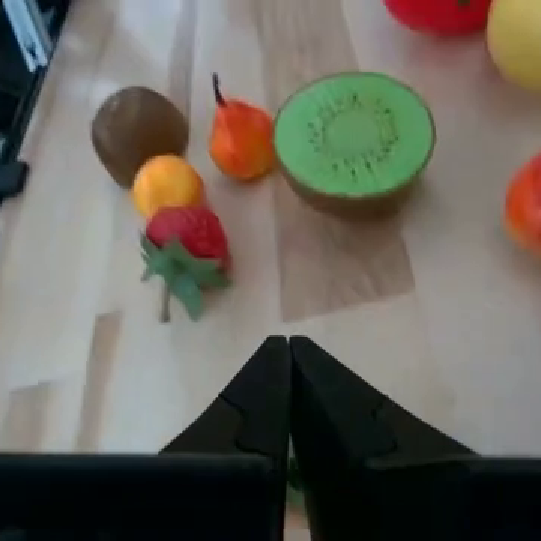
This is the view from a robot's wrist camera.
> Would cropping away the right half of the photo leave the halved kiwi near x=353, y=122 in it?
No.
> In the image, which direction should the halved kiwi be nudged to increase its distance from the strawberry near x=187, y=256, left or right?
Right.
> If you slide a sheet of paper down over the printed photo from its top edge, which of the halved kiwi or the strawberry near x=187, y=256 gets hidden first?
The halved kiwi.
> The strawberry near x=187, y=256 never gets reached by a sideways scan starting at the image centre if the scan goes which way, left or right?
Right.
